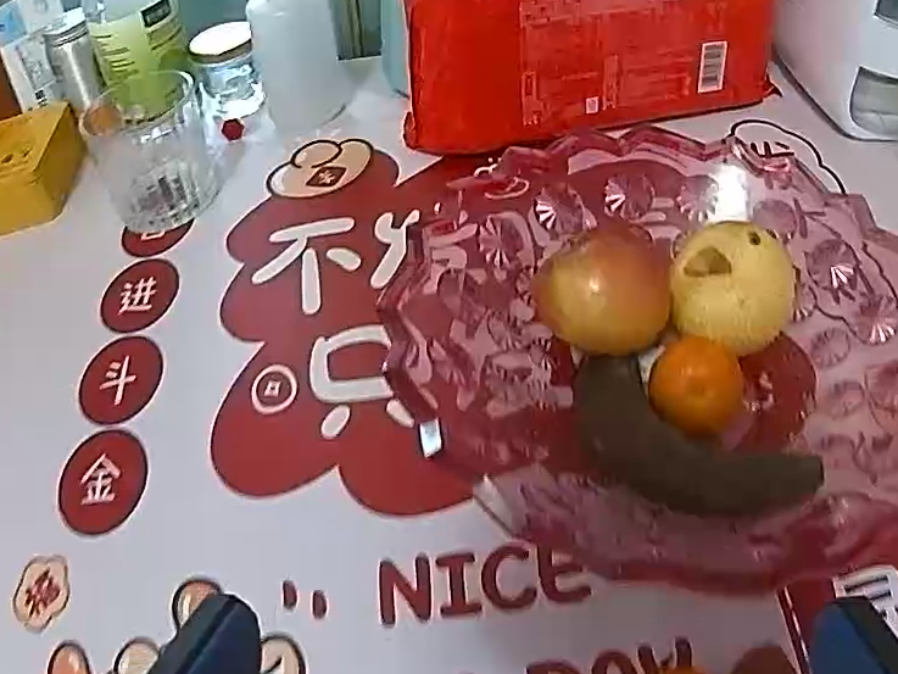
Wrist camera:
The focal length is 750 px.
Which side of the image centre is crowded by the apple at pixel (x=603, y=294), left or right?
A) right B) left
A) right
Which way, right or left, is the correct direction to pan the camera to centre the apple at pixel (x=603, y=294)?
A) left B) right
B) right
